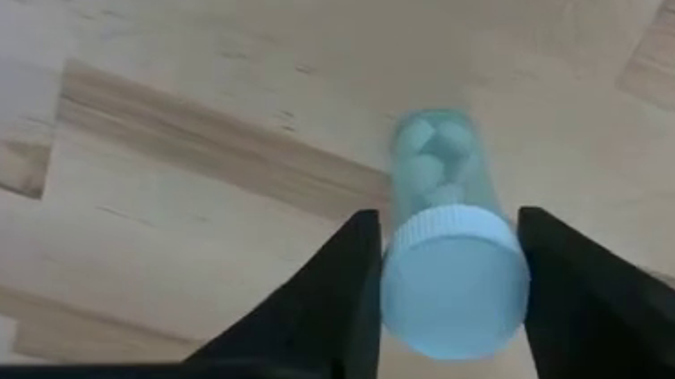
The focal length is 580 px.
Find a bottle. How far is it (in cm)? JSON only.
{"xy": [453, 277], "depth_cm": 9.4}
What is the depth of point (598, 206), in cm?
15.6
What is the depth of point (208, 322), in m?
0.174
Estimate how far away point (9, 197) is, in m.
0.159
